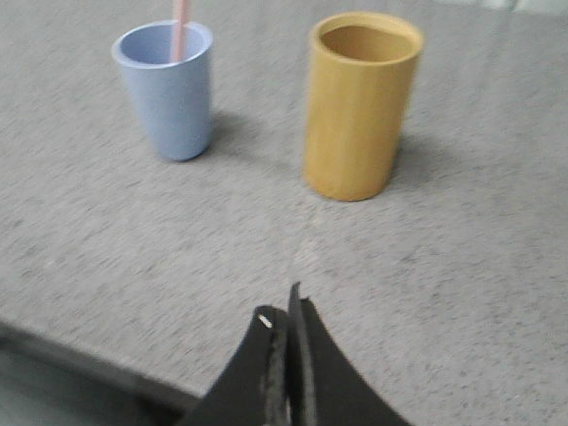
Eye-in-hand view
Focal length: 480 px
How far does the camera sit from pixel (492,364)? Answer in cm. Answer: about 31.8 centimetres
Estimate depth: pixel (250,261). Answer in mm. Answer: about 377 millimetres
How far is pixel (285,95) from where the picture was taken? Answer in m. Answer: about 0.540 metres
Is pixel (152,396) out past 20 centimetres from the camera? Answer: yep
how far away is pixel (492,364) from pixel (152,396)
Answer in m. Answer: about 0.223 metres
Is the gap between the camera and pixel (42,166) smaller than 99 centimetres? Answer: yep
